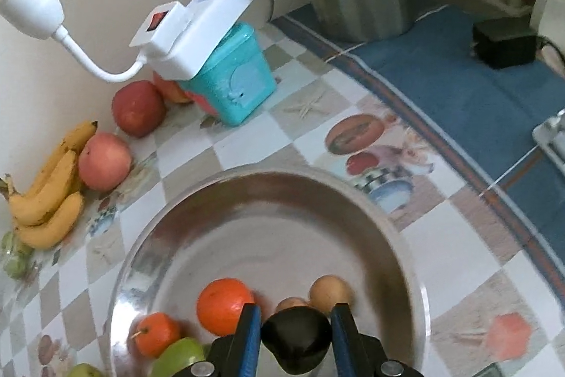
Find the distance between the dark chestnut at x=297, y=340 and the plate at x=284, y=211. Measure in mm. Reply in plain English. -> A string stretched from the dark chestnut at x=297, y=340 to the plate at x=284, y=211 would measure 124 millimetres.
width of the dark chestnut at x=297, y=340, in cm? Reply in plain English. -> The span of the dark chestnut at x=297, y=340 from edge to edge is 2.7 centimetres.
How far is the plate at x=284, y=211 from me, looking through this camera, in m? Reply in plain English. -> The z-distance from the camera to the plate at x=284, y=211 is 0.222 metres.
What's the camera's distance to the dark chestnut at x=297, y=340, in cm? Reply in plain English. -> The dark chestnut at x=297, y=340 is at a depth of 11.3 centimetres.
